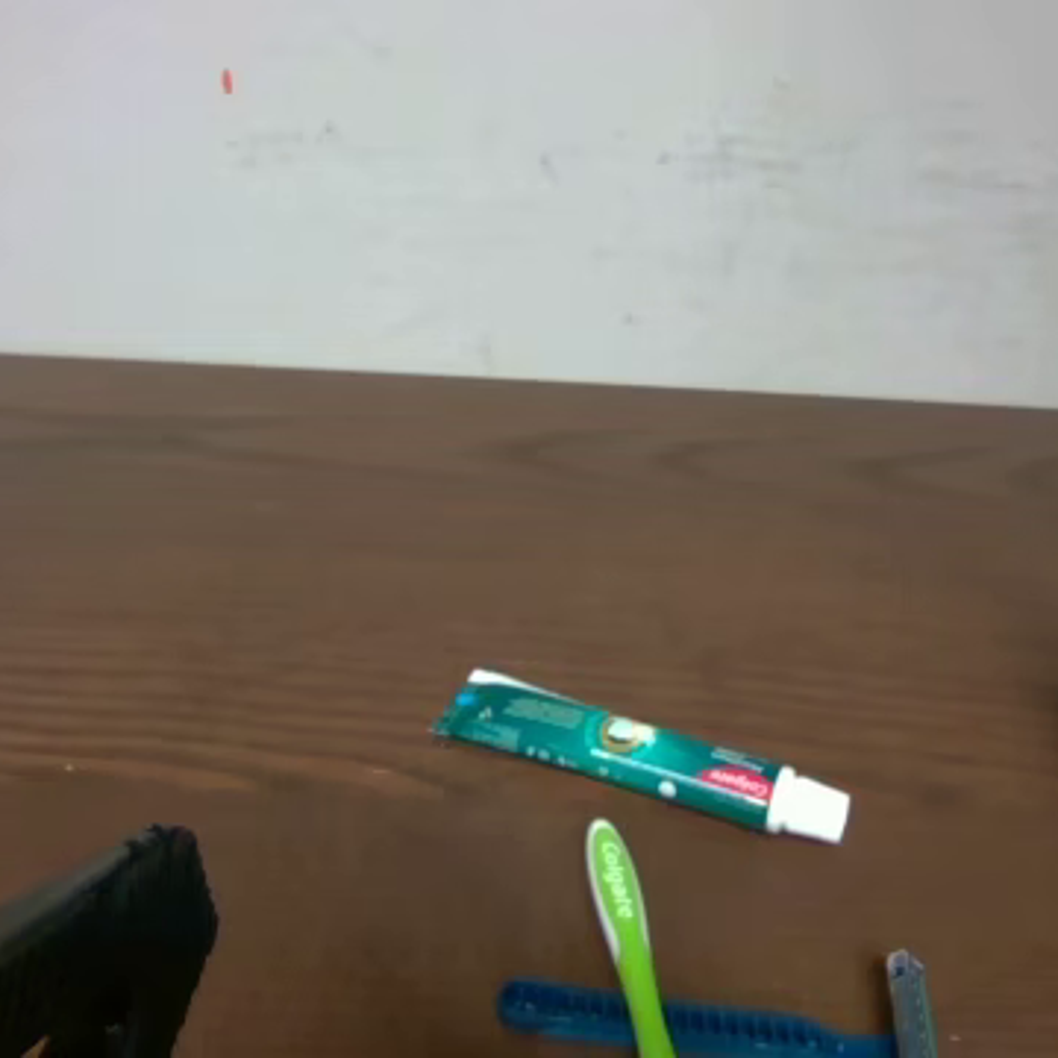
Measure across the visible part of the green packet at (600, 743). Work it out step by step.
Actual size ≈ 14.1 cm
Opposite edges: (453, 700), (845, 816)
Size in the image = √((845 − 453)² + (816 − 700)²) = 409 px
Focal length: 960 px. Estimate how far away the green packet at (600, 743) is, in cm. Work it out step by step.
Depth = focal length × actual size / size in the image = 960 × 14.1 / 409 = 33.1 cm
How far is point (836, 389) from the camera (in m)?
0.62
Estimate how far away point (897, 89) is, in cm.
52.9
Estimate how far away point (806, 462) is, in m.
0.54
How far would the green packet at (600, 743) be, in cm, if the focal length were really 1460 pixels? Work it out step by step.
Depth = focal length × actual size / size in the image = 1460 × 14.1 / 409 = 50.3 cm
